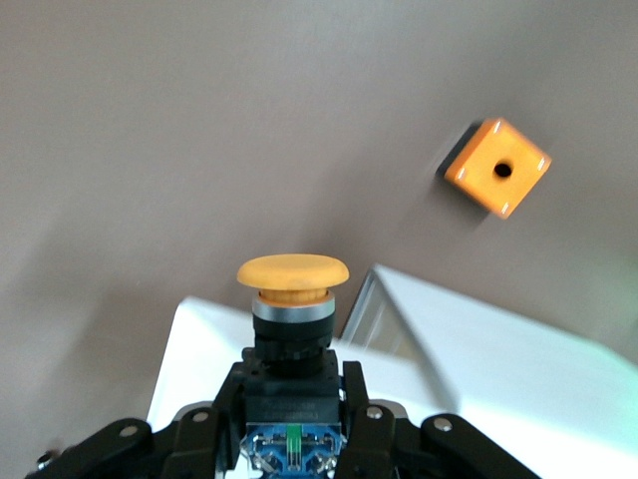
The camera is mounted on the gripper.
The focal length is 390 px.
Tell me the distance between the camera and the point at (x=296, y=461). I need it in millimetres. A rough figure will do. Say it as you would aloud.
=> One hundred thirty-six millimetres.
At what distance from the camera does the point at (x=159, y=29) appear in millimetres? A rough figure will do. Say it as you would aloud.
=> Four hundred fifteen millimetres.
please estimate depth for the point at (x=120, y=74)
I need it in millimetres. A rough figure will do. Say it as you would aloud.
=> Four hundred twenty-six millimetres.
What is the distance between the camera and the point at (x=436, y=26) in millimetres? A rough figure will do. Say it as you would aloud.
=> Four hundred twenty-five millimetres.
Depth to the point at (x=118, y=446), please. I need it in millimetres. A rough figure will do. Say it as you would aloud.
=> One hundred millimetres.
Find the distance between the point at (x=67, y=270) and the camera. I need it in millimetres. A rough figure will do. Say it as you would aloud.
=> Four hundred eighty-seven millimetres.
